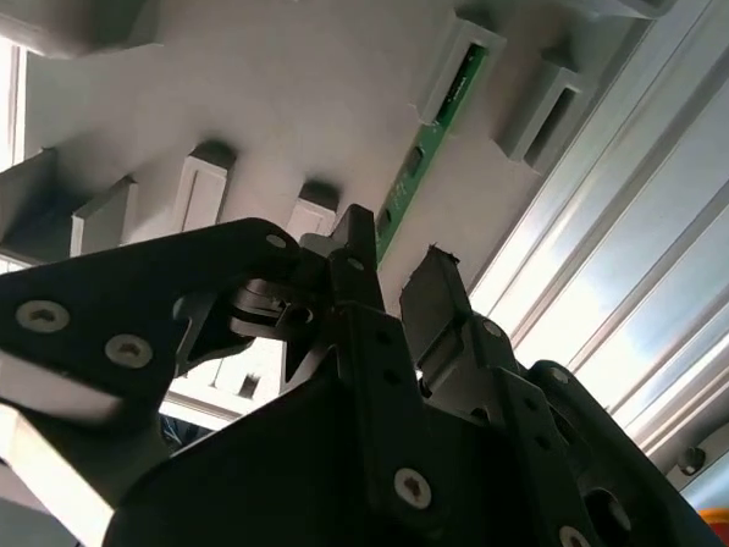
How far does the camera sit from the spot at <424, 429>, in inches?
3.0 in
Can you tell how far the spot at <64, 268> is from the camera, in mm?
78 mm
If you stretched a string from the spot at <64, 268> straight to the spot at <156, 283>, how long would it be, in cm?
1.4 cm
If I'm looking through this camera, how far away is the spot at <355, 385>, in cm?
7.8 cm
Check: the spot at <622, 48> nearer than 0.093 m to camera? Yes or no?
no
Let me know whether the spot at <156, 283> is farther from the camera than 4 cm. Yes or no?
yes
